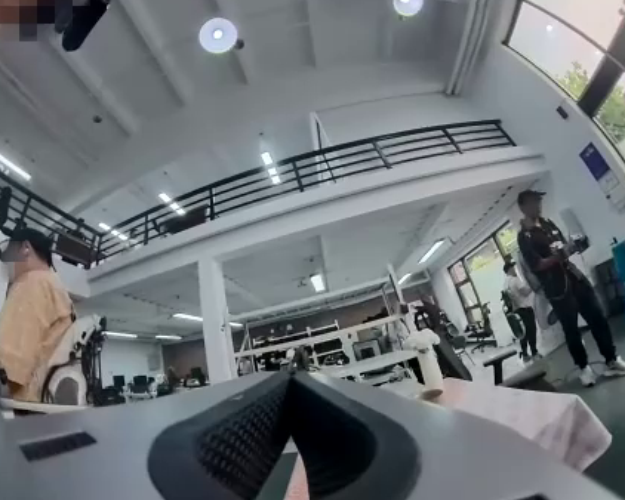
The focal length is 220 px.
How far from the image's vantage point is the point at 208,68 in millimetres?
3654

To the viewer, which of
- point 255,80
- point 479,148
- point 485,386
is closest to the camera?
point 485,386

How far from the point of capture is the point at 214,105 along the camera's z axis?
4063mm

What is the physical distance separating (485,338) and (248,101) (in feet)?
25.00

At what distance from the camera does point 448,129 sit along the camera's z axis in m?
3.27

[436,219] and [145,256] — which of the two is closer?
[145,256]

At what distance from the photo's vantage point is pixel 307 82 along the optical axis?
157.50 inches

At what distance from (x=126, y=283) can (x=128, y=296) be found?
131.7cm

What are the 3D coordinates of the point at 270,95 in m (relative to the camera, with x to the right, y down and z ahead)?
(-0.800, -3.126, 3.977)

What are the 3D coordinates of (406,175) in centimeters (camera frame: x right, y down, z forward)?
(116.6, -92.8, 262.8)

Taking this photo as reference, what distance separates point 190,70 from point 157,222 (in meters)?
3.28

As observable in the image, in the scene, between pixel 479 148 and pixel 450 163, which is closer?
pixel 450 163

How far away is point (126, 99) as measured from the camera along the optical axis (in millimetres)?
3446

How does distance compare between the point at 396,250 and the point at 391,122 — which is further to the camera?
the point at 396,250

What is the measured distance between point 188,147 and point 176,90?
4.638ft

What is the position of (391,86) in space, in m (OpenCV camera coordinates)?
(1.581, -3.196, 3.773)

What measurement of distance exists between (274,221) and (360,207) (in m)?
1.04

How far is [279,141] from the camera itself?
5.53 metres

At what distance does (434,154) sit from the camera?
3115 mm

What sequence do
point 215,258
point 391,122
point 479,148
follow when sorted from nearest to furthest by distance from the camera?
1. point 215,258
2. point 479,148
3. point 391,122

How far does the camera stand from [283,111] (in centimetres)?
378.7

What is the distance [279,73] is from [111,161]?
436.4 centimetres

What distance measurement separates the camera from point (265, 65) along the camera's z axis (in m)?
3.90
